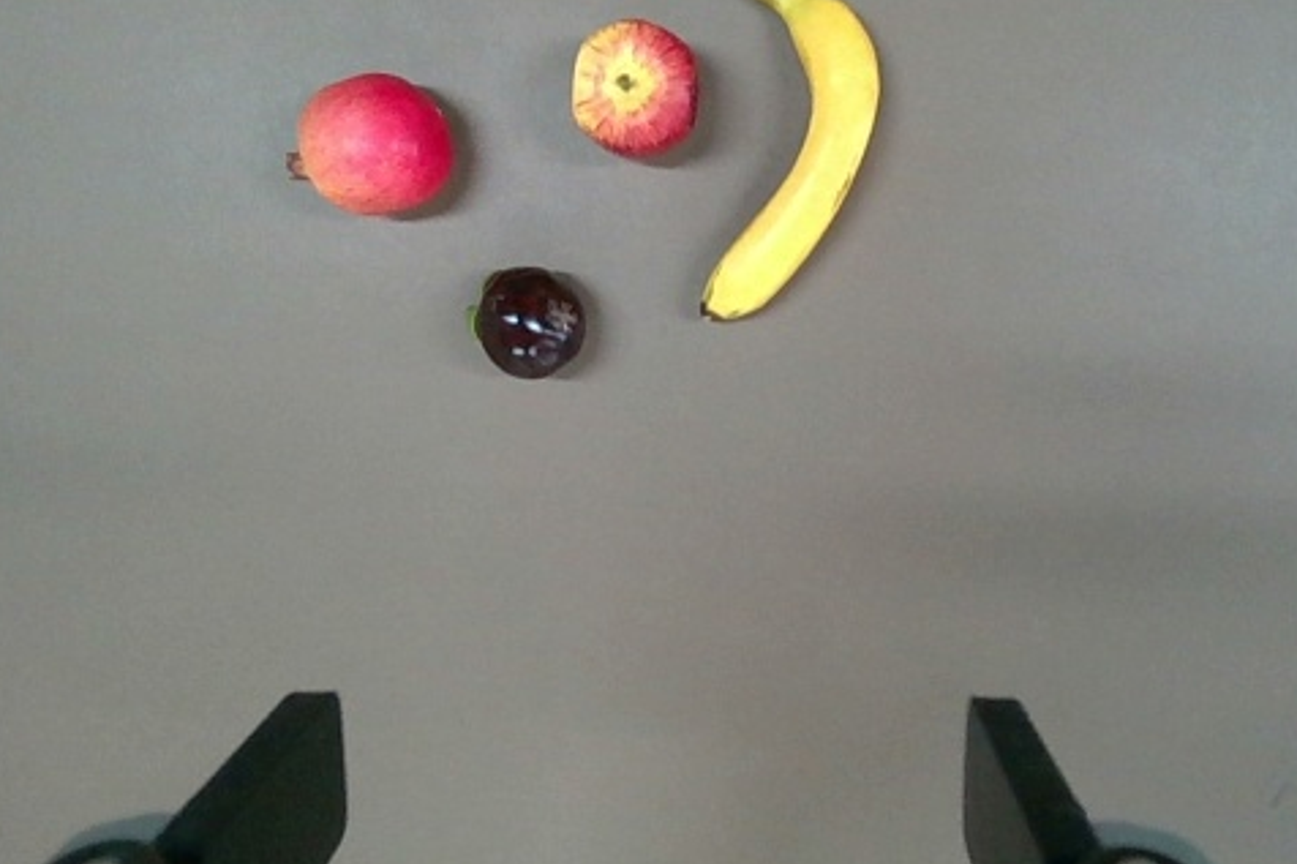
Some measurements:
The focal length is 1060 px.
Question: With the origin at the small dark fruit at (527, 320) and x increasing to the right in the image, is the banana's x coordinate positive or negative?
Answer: Positive

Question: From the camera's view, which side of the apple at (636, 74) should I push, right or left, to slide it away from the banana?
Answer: Right

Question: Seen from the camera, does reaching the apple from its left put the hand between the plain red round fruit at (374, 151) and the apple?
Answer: Yes

